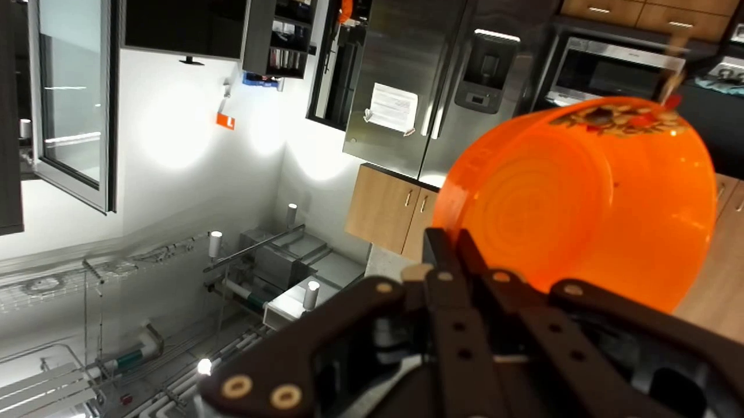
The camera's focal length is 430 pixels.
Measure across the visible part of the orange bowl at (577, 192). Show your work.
True size ≈ 12.1 cm
Edges: (450, 172), (714, 215)
Size in pixels = sqrt((714 - 450)^2 + (215 - 172)^2) = 267 px
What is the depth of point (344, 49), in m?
4.302
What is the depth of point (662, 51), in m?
1.908
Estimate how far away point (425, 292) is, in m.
0.121
